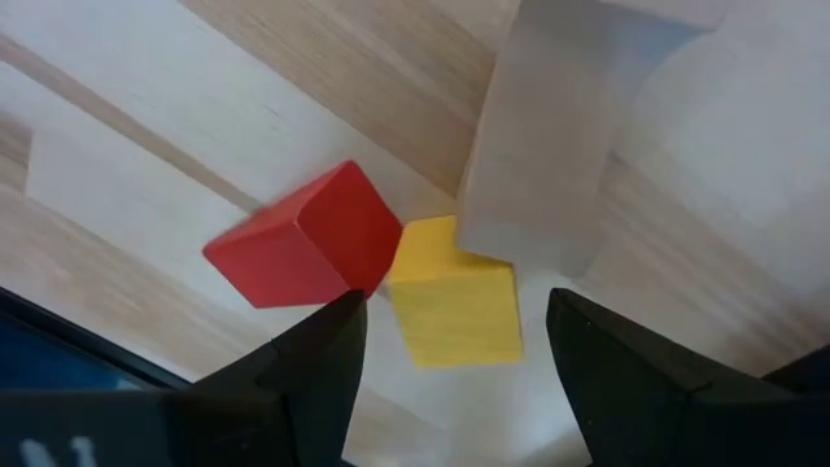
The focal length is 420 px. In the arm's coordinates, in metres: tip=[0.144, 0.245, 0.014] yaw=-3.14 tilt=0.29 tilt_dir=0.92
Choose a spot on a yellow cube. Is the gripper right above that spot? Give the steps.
Yellow cube: at (453, 308)
Spot straight below the gripper: (460, 307)
Gap right in the image ≈ -0.002 m
Gap up in the image ≈ 0.006 m
Image right, in the arm's axes = (cos(yaw), sin(yaw)) = (cos(-3.14), sin(-3.14)) = (-1.000, -0.002)
Image up, in the arm's axes = (-sin(yaw), cos(yaw)) = (0.002, -1.000)
Move = gap right * image right + gap up * image up = -0.002 * (-1.000, -0.002) + 0.006 * (0.002, -1.000) = (0.002, -0.006) m
Goal = tip + move = (0.144, 0.245) + (0.002, -0.006) = (0.146, 0.239) m
Distance to move = sqrt(0.002^2 + (-0.006)^2) = 0.006 m
Lined up (within 0.02 m)? 0.006 < 0.02, so yes
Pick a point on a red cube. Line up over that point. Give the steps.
Red cube: at (305, 236)
Spot straight below the gripper: (460, 307)
Gap right in the image ≈ -0.038 m
Gap up in the image ≈ 0.020 m
Image right, in the arm's axes = (cos(yaw), sin(yaw)) = (cos(-3.14), sin(-3.14)) = (-1.000, -0.002)
Image up, in the arm's axes = (-sin(yaw), cos(yaw)) = (0.002, -1.000)
Move = gap right * image right + gap up * image up = -0.038 * (-1.000, -0.002) + 0.020 * (0.002, -1.000) = (0.038, -0.020) m
Goal = tip + move = (0.144, 0.245) + (0.038, -0.020) = (0.182, 0.225) m
Distance to move = sqrt(0.038^2 + (-0.020)^2) = 0.043 m
Already lined up (within 0.02 m)? 0.043 >= 0.02, so no
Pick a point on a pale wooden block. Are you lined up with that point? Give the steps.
Pale wooden block: at (551, 143)
Spot straight below the gripper: (460, 307)
Gap right in the image ≈ 0.016 m
Gap up in the image ≈ 0.043 m
Image right, in the arm's axes = (cos(yaw), sin(yaw)) = (cos(-3.14), sin(-3.14)) = (-1.000, -0.002)
Image up, in the arm's axes = (-sin(yaw), cos(yaw)) = (0.002, -1.000)
Move = gap right * image right + gap up * image up = 0.016 * (-1.000, -0.002) + 0.043 * (0.002, -1.000) = (-0.016, -0.043) m
Goal = tip + move = (0.144, 0.245) + (-0.016, -0.043) = (0.128, 0.202) m
Distance to move = sqrt((-0.016)^2 + (-0.043)^2) = 0.046 m
Lined up (within 0.02 m)? 0.046 >= 0.02, so no
